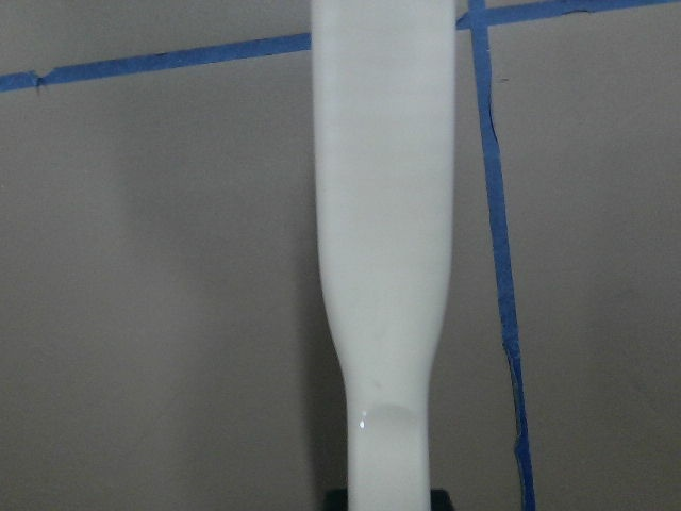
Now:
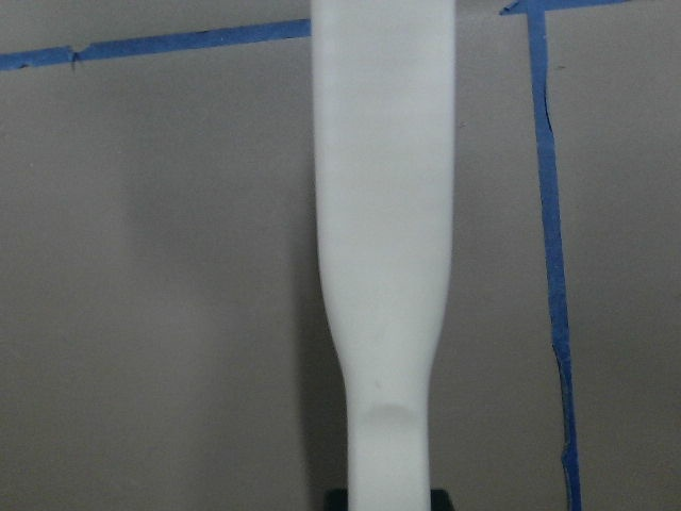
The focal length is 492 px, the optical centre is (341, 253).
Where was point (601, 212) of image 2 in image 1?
[545, 217]
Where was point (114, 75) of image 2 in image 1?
[78, 97]
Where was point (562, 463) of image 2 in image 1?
[514, 454]
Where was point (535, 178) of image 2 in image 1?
[482, 186]
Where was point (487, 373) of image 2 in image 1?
[442, 371]
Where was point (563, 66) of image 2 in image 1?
[506, 79]
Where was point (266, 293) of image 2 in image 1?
[231, 302]
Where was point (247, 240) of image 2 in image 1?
[211, 252]
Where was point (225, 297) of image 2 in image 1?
[192, 307]
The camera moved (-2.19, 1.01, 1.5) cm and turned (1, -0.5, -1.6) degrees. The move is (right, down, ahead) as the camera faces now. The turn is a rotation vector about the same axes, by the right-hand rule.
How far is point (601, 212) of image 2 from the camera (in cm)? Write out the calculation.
Same point in image 1: (545, 217)
Lens distortion: small
Without the rotation = (545, 217) rotated by (-1, 0.5, 1.6) degrees = (551, 231)
Shift in x = 551 - 601 = -50 px
Pixels from centre = 551 - 341 = 210 px
Depth = (focal length * move right - pixels from centre * move ahead) / shift = (492 * (-2.19) - 210 * 1.5) / (-50) = (-1077.48 - 315) / (-50) = -1392.48 / (-50) = 27.8 cm
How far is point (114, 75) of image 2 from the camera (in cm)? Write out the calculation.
Same point in image 1: (78, 97)
Lens distortion: small
Without the rotation = (78, 97) rotated by (-1, 0.5, 1.6) degrees = (89, 100)
Shift in x = 89 - 114 = -25 px
Pixels from centre = 89 - 341 = -252 px
Depth = (focal length * move right - pixels from centre * move ahead) / shift = (492 * (-2.19) - (-252) * 1.5) / (-25) = (-1077.48 - (-378)) / (-25) = -699.48 / (-25) = 28.0 cm
